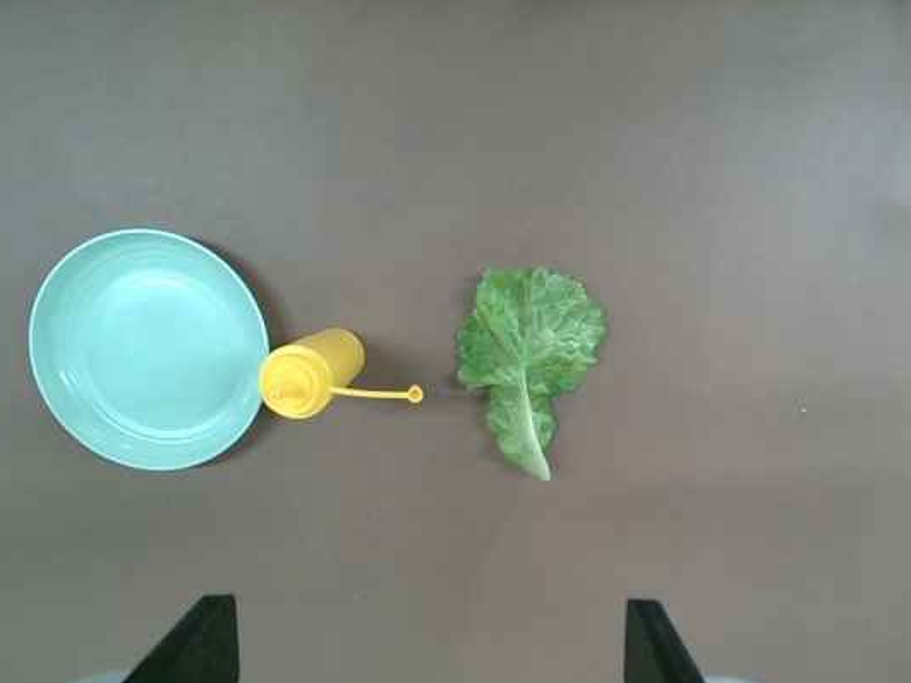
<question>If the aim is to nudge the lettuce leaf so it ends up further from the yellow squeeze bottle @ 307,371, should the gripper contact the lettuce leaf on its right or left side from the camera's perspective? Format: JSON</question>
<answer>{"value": "left"}</answer>
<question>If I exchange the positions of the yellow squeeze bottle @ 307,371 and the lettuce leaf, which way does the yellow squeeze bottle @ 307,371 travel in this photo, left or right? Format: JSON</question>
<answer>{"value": "right"}</answer>
